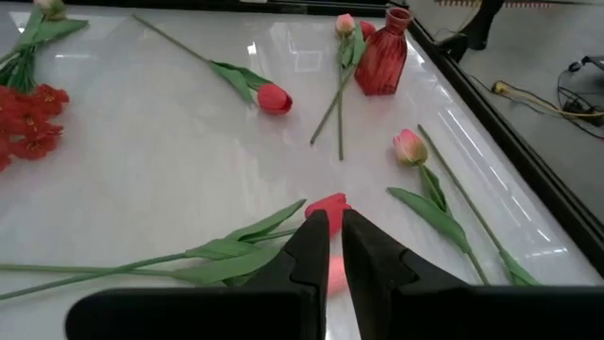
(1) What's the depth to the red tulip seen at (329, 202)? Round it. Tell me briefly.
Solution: Somewhere near 0.29 m.
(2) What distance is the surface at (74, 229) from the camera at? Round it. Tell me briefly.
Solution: The camera is 0.28 m from the surface at (74, 229).
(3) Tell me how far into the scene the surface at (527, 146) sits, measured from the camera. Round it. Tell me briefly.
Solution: It's 0.40 m away.
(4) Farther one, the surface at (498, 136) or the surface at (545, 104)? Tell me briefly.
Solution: That would be the surface at (545, 104).
